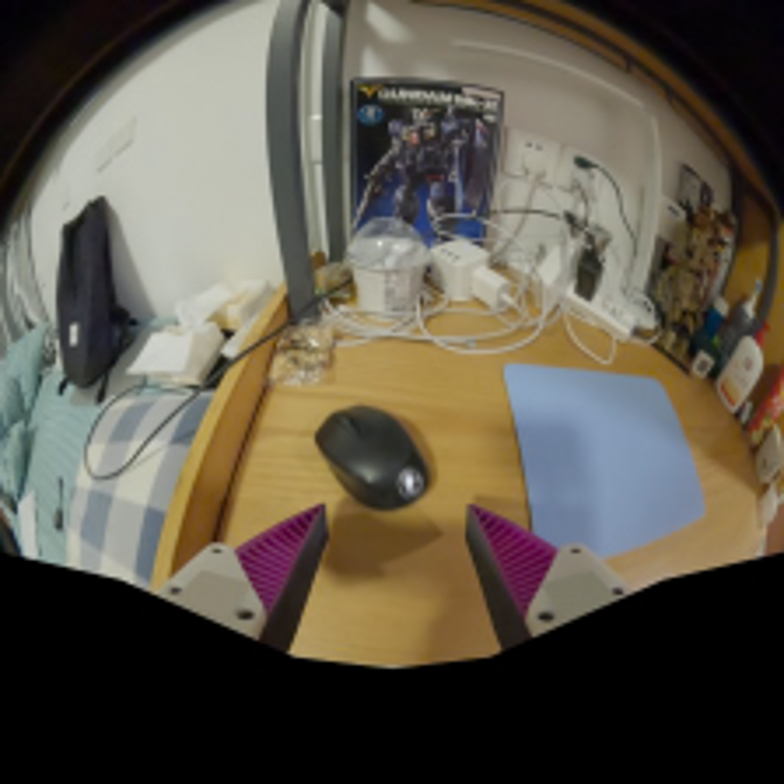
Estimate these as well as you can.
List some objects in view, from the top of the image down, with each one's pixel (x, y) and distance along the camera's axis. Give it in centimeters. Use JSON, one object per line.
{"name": "white power adapter", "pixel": [456, 264], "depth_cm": 35.1}
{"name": "white power adapter", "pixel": [551, 278], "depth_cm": 32.4}
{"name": "white power adapter", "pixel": [491, 288], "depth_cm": 35.5}
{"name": "white power strip", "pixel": [617, 320], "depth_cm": 34.2}
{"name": "white cable", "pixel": [355, 327], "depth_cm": 33.0}
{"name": "clear plastic bag", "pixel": [306, 351], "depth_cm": 30.3}
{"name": "black computer mouse", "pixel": [372, 456], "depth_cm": 20.7}
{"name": "blue mouse pad", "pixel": [607, 460], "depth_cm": 23.7}

